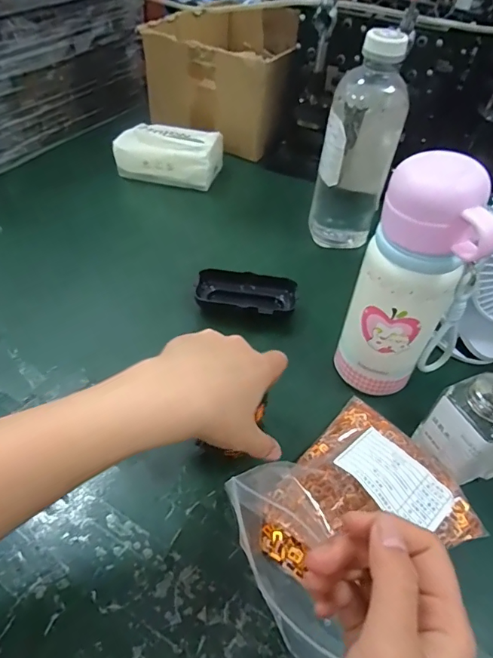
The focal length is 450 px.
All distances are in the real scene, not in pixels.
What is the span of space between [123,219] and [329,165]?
0.32 metres

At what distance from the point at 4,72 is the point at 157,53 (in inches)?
8.75

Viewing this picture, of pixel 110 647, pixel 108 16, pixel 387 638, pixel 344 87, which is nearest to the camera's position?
pixel 387 638

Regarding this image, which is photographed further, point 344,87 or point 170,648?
point 344,87

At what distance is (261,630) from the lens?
0.30 metres

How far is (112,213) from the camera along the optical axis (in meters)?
0.66

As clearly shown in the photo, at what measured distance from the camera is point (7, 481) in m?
0.22

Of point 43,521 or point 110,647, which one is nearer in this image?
point 110,647

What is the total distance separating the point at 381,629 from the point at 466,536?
0.20 metres

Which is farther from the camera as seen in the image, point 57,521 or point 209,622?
point 57,521

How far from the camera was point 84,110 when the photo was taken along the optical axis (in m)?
0.74

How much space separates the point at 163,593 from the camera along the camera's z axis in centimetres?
30.8

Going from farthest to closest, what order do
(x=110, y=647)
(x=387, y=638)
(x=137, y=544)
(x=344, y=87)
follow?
(x=344, y=87) → (x=137, y=544) → (x=110, y=647) → (x=387, y=638)

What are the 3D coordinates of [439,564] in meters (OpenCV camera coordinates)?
(0.092, 0.112, 0.212)

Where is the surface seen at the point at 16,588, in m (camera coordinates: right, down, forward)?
(-0.156, 0.176, 0.303)

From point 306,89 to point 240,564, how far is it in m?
0.65

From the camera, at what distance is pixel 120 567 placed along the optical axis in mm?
316

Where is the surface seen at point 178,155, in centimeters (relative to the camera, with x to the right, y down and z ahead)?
(-9.5, -24.1, 62.3)

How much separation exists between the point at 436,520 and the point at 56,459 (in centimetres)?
25.6

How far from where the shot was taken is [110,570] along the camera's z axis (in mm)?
315

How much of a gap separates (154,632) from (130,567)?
0.04m

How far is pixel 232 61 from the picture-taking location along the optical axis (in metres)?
0.65

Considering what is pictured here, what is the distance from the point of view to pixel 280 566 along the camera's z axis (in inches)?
12.59
